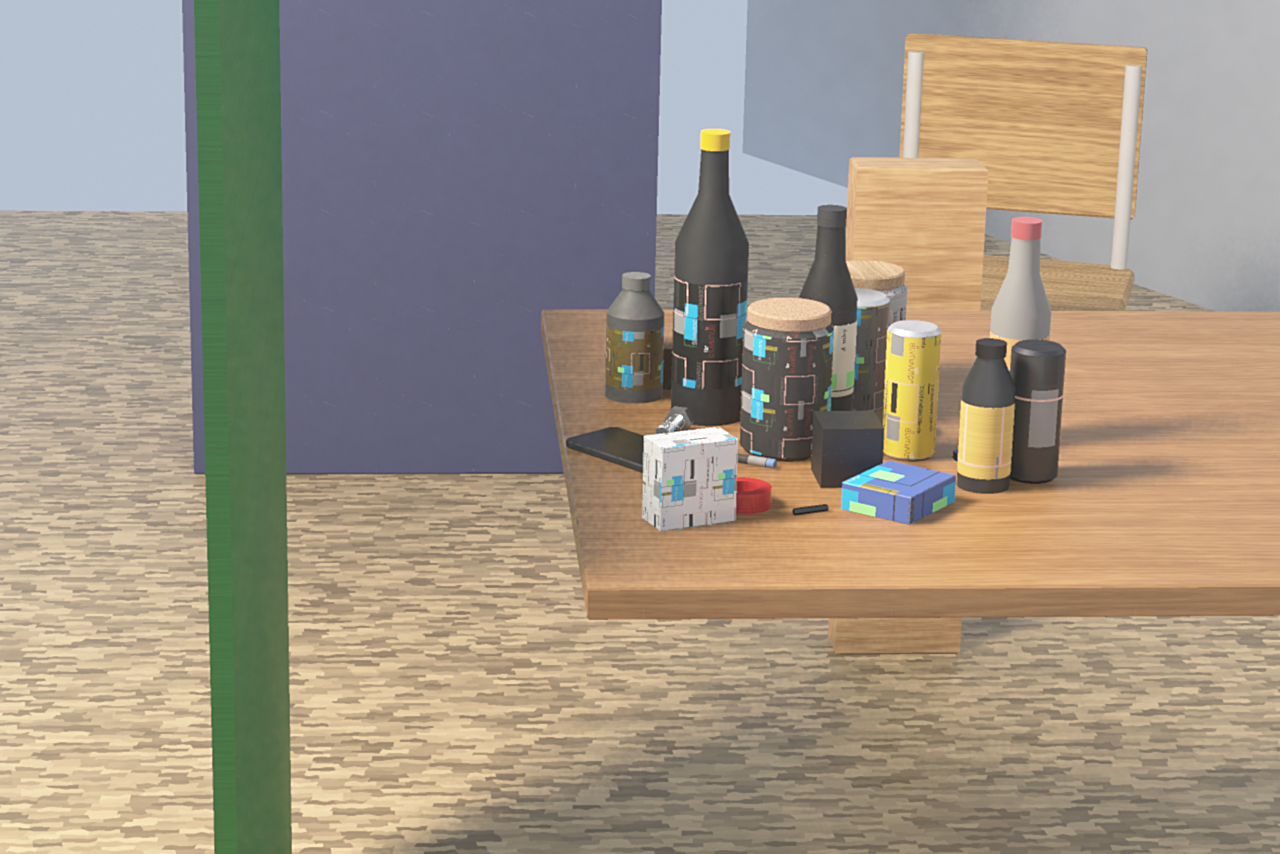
3D distance between the box located at 898,492 and the bottle located at 710,295 - 0.35 m
distance from camera to the box located at 898,492 - 2.61 m
the bottle located at 710,295 camera range - 2.85 m
the block located at 845,445 camera range - 2.69 m
the point at 842,354 depth - 2.85 m
